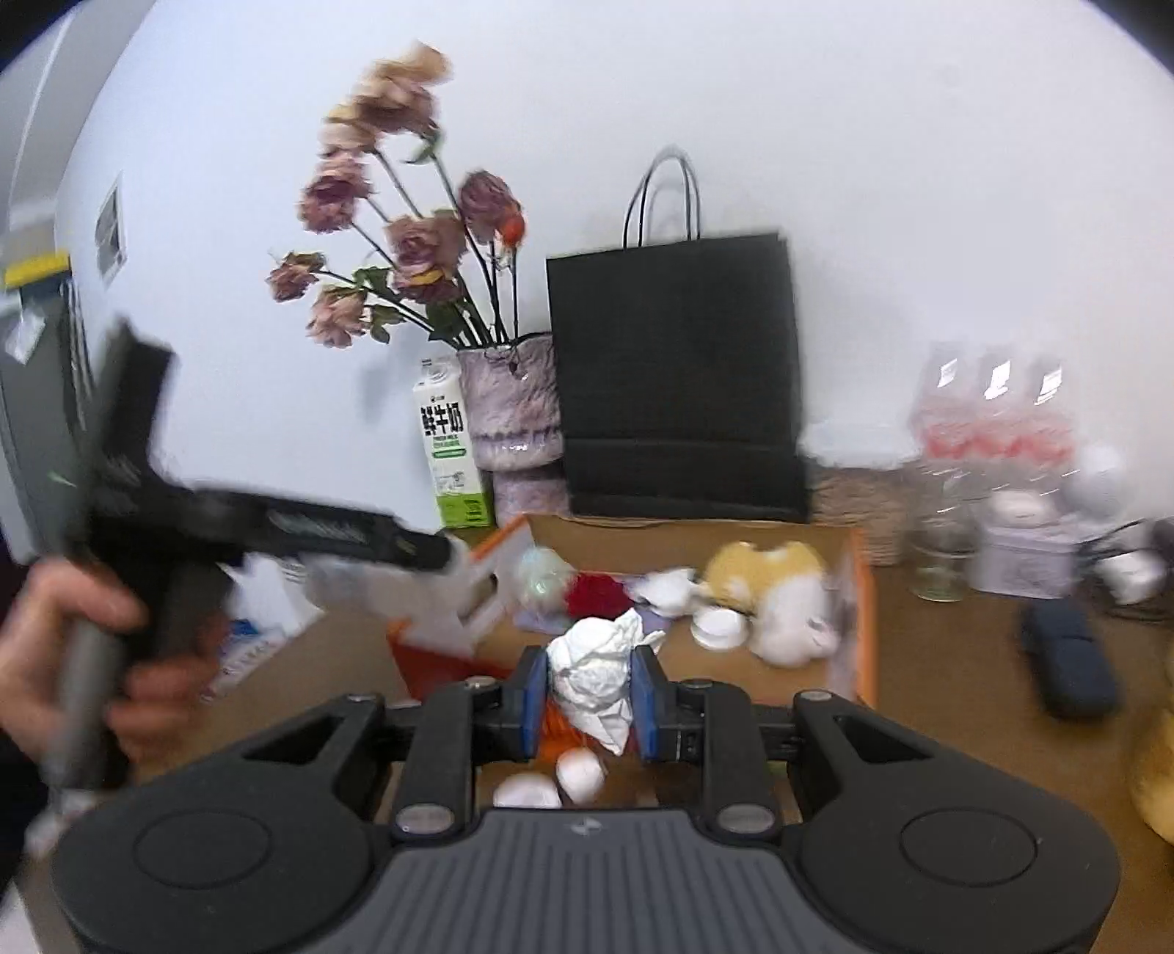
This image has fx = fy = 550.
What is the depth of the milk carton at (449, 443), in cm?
72.9
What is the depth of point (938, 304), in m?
0.435
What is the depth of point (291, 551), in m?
0.191
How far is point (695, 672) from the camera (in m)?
0.397
